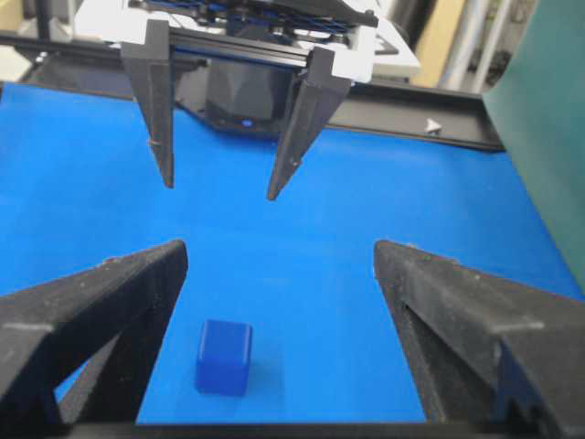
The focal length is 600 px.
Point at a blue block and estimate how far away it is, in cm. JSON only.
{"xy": [226, 340], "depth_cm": 43.6}
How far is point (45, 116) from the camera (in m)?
0.675
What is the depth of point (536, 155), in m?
0.732
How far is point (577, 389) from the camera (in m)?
0.078
